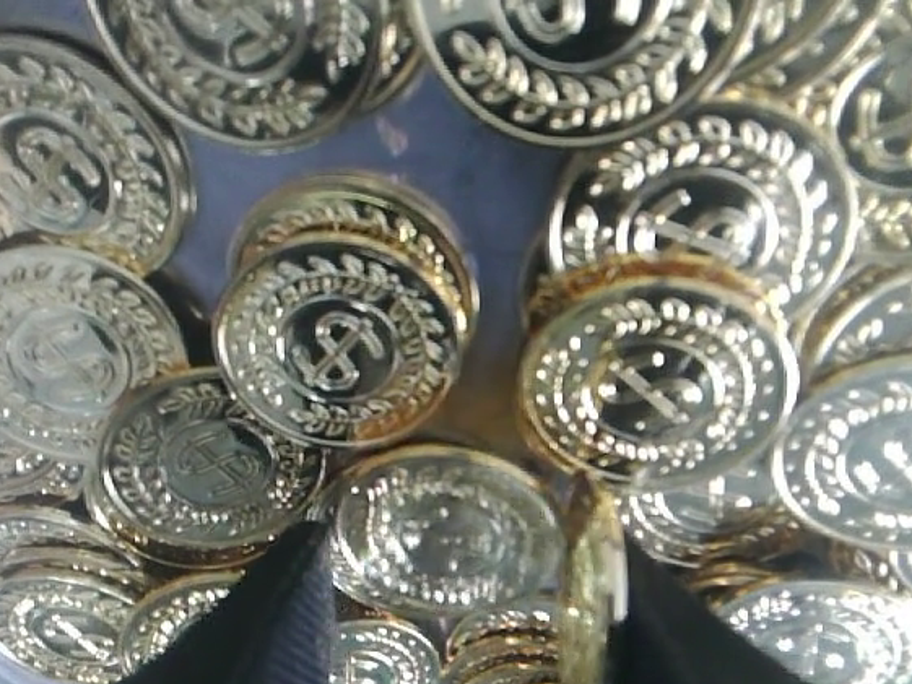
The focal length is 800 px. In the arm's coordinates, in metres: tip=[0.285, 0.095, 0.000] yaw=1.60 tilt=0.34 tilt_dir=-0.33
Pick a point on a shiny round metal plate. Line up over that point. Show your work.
Shiny round metal plate: at (46, 147)
Going straight down, the gripper lands at: (459, 559)
Error right in the picture ≈ -0.052 m
Error up in the picture ≈ 0.060 m
Picture right, in the arm's axes = (cos(yaw), sin(yaw)) = (cos(1.60), sin(1.60)) = (-0.029, 1.000)
Picture up, in the arm's axes = (-sin(yaw), cos(yaw)) = (-1.000, -0.029)
Move = error right · picture right + error up · picture up = -0.052 · (-0.029, 1.000) + 0.060 · (-1.000, -0.029) = (-0.058, -0.054) m
Target = tip + move = (0.285, 0.095) + (-0.058, -0.054) = (0.227, 0.041) m
Length of the move = √((-0.058)² + (-0.054)²) = 0.079 m
Lined up to begin with (within 0.02 m)? 0.079 ≥ 0.02, so no
